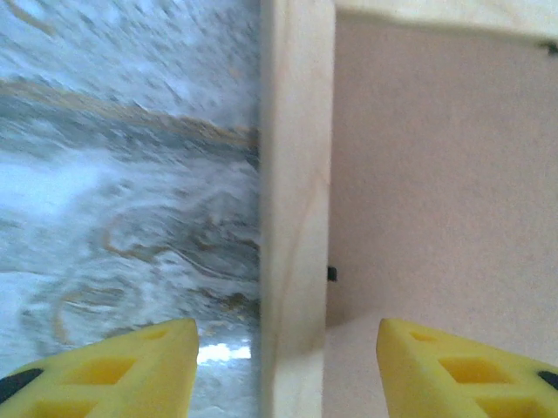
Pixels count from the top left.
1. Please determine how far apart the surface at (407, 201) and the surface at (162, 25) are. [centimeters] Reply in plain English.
The distance from the surface at (407, 201) to the surface at (162, 25) is 8.3 centimeters.
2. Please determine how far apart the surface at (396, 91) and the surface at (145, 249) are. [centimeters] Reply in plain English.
The distance from the surface at (396, 91) to the surface at (145, 249) is 8.3 centimeters.
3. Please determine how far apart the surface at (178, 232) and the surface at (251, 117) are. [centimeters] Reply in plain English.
The distance from the surface at (178, 232) to the surface at (251, 117) is 3.7 centimeters.
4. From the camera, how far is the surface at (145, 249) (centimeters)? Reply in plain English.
The distance from the camera to the surface at (145, 249) is 9.1 centimeters.
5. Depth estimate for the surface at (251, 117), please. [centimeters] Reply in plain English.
Along the camera's viewing axis, the surface at (251, 117) is 9.3 centimeters out.
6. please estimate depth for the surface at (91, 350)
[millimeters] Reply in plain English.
The surface at (91, 350) has a depth from the camera of 71 millimeters.
